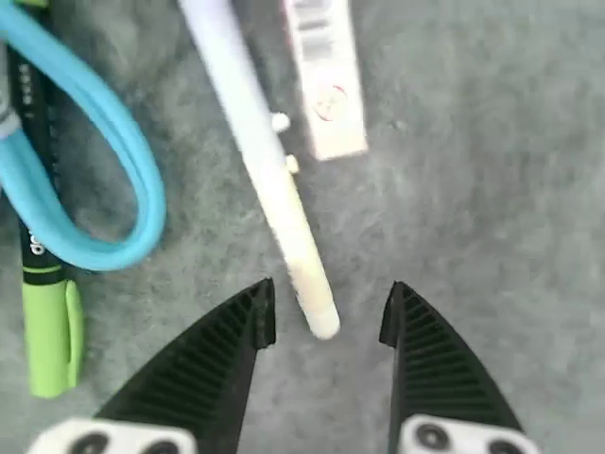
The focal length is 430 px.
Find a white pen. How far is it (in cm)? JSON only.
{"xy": [255, 170], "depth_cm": 13.6}
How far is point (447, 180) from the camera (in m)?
0.16
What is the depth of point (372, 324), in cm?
17.0
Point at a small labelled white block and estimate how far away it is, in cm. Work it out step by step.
Location: (326, 76)
Edge pixels: (299, 81), (359, 71)
Size in the image = sqrt((359 - 299)^2 + (81 - 71)^2) = 61 px
Real size: about 1.9 cm
Distance from the camera = focal length * real size / size in the image = 430 * 1.9 / 61 = 13.4 cm
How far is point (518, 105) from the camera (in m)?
0.16
